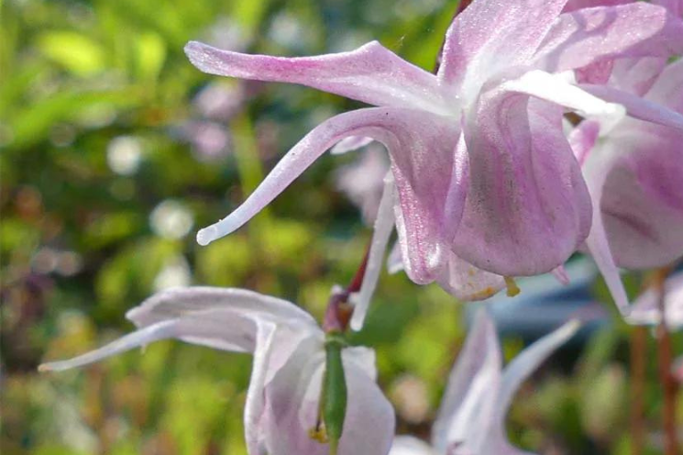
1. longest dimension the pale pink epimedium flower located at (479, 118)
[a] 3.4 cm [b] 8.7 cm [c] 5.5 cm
a
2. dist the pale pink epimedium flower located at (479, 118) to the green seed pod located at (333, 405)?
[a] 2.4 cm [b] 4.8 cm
a
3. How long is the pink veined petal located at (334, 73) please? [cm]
1.7 cm
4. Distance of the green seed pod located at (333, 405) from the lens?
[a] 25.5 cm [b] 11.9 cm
b
